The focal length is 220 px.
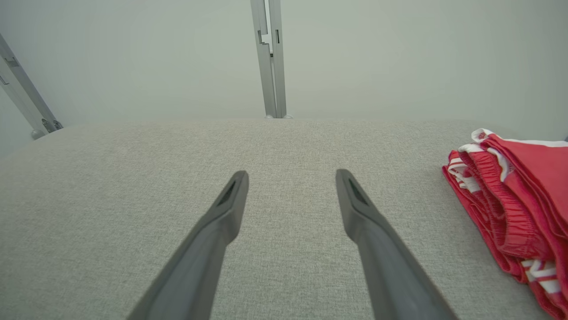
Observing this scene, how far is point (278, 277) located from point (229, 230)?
135 mm

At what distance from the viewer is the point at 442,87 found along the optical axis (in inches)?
25.44

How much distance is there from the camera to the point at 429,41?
58.3cm

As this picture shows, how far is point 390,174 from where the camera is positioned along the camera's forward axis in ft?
0.939

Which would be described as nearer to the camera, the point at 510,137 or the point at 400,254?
the point at 400,254

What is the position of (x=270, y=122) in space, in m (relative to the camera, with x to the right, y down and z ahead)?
(-0.027, -0.075, 0.455)

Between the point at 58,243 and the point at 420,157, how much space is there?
0.470 meters

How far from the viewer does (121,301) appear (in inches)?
7.29

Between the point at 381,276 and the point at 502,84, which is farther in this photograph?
the point at 502,84

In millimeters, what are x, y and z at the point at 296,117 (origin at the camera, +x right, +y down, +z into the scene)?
(47, -143, 774)

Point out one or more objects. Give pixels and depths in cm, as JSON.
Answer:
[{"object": "garment", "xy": [519, 213], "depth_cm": 16.7}]

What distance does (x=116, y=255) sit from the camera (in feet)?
0.713

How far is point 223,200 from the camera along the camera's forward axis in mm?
90

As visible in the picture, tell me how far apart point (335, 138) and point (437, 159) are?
0.495 feet

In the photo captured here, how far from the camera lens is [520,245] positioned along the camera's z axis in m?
0.164

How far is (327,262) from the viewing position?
0.653ft

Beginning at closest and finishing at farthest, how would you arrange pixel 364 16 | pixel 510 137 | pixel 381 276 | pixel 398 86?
pixel 381 276 → pixel 510 137 → pixel 364 16 → pixel 398 86

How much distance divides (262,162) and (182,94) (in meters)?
0.622
